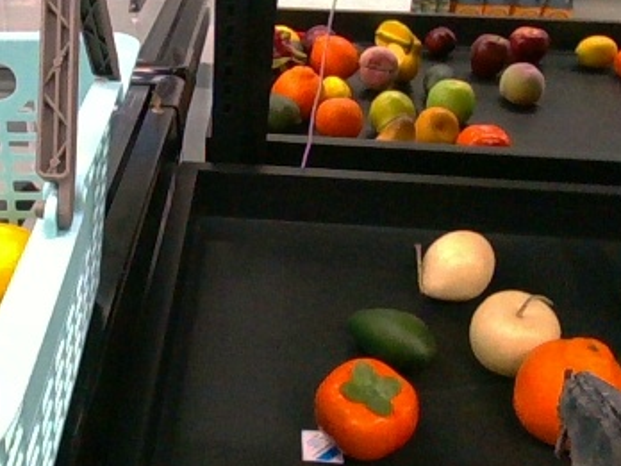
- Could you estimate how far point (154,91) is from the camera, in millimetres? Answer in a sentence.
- Point (154,91) lies at roughly 916 millimetres from the camera.
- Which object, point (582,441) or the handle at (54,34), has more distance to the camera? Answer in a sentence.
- Comparing how far point (582,441) and the handle at (54,34) are from the camera, the farther is the handle at (54,34).
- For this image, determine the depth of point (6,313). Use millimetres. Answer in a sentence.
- The distance between the camera and point (6,313) comes out to 214 millimetres.
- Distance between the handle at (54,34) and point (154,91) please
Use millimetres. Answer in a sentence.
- A string stretched from the handle at (54,34) to point (154,91) would measure 685 millimetres.
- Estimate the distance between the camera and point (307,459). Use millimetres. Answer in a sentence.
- In camera coordinates, point (307,459) has a depth of 613 millimetres.
